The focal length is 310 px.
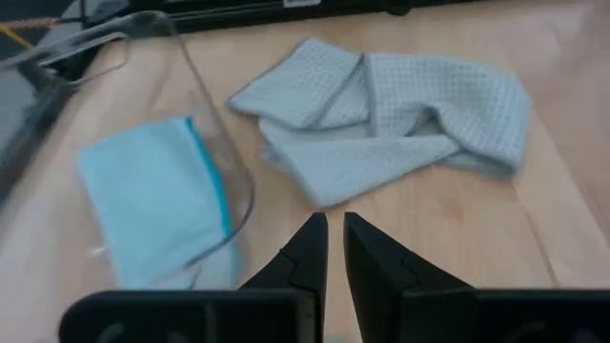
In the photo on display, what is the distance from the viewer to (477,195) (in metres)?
0.25

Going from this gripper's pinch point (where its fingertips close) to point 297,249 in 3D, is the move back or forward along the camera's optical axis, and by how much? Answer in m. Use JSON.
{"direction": "back", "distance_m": 0.034}

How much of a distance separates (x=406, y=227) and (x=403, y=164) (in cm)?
5.5

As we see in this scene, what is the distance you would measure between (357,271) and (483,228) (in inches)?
7.72

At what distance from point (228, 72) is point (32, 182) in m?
0.24

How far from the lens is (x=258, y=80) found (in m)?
0.35

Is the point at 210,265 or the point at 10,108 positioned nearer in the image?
the point at 210,265

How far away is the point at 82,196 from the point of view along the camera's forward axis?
1.003 ft

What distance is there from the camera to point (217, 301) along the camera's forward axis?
35 mm

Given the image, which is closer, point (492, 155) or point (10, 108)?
point (492, 155)

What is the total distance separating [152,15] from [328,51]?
28.8cm

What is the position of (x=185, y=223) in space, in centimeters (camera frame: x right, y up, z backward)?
(-10.0, -4.0, -25.2)

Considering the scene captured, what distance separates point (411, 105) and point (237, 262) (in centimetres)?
20.9

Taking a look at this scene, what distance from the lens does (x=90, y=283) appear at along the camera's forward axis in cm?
25.4

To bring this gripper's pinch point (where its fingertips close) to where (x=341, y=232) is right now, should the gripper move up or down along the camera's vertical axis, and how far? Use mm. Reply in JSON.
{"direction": "down", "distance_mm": 28}

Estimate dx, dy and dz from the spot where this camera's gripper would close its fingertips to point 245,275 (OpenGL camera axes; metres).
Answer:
(-0.059, -0.061, -0.132)

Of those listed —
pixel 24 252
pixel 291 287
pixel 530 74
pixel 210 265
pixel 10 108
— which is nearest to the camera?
pixel 291 287

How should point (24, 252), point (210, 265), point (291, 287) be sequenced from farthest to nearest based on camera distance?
point (24, 252) → point (210, 265) → point (291, 287)

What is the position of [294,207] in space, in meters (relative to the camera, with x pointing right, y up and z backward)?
(-0.011, -0.029, -0.270)

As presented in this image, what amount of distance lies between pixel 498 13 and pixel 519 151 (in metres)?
0.23

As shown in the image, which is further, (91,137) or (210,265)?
(91,137)

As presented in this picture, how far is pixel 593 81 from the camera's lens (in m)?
0.30

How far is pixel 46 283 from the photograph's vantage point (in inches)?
10.20

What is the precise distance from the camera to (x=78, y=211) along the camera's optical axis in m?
0.30

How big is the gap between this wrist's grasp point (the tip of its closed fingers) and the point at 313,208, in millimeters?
158

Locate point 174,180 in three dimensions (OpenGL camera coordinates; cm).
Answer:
(-11.7, -0.6, -27.1)

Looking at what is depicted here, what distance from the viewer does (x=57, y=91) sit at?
0.39 metres
